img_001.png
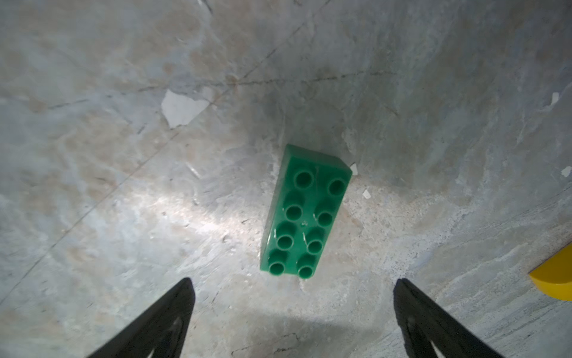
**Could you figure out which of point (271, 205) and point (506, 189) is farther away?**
point (506, 189)

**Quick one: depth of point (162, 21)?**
~8.2 cm

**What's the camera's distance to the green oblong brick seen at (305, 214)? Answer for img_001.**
~10.1 cm

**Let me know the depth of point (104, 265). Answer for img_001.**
~11.8 cm

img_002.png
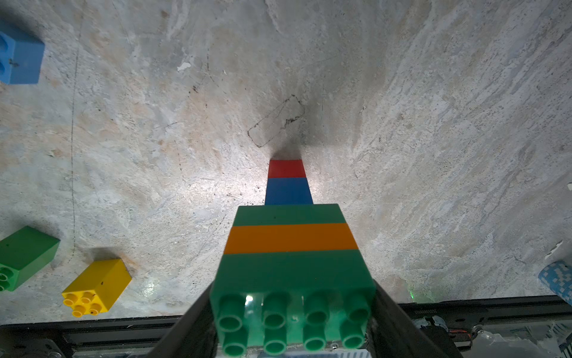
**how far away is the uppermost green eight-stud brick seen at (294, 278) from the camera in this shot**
~8.5 cm

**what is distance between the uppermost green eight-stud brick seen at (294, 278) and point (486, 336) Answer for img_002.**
~44.8 cm

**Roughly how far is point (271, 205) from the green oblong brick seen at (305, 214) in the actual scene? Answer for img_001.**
~2.2 cm

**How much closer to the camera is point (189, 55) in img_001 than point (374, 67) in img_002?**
8.3 cm

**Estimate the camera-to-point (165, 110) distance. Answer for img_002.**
~17.3 cm

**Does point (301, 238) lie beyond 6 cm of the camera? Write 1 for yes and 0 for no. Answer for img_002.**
1

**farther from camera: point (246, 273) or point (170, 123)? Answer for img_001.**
point (246, 273)

